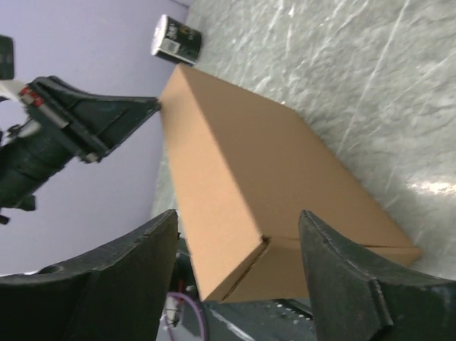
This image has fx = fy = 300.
Q1. In the direction the gripper is pointing, how far off is the box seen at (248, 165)?
A1. The box is 7.4 cm ahead.

Q2. What lateral offset do the fingertips have to make up to be aligned with the box?
A2. Looks like 0.5 cm right.

